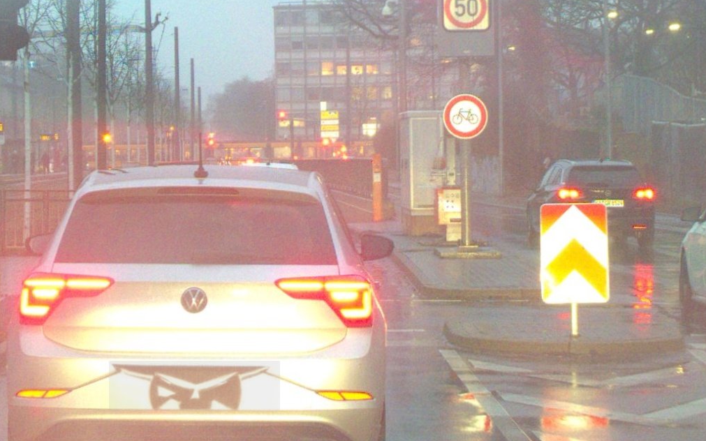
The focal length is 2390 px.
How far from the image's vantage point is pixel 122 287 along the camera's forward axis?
9969 mm

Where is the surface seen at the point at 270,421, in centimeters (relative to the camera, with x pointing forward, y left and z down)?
(993, 34, 83)

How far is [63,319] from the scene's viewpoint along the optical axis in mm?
9869

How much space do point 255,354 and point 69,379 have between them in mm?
775

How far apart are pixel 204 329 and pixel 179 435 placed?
1.45 ft

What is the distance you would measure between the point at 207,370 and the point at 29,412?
2.53 feet

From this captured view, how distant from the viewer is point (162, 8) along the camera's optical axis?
984 centimetres

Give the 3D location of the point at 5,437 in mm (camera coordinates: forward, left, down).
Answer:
(9850, 1432, 887)

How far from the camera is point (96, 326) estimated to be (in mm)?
9909

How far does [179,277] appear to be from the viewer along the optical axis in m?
9.91

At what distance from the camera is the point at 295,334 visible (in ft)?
32.7

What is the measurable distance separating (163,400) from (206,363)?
0.79ft

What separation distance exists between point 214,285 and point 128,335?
409 mm

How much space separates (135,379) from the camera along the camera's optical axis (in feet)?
32.4

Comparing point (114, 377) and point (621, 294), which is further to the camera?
point (621, 294)

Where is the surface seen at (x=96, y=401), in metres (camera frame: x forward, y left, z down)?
(9.89, 1.06, 0.74)

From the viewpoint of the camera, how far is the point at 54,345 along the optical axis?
9.93 meters

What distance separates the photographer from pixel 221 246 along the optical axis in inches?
393

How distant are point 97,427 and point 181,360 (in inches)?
17.4

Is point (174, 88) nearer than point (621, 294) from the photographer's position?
Yes
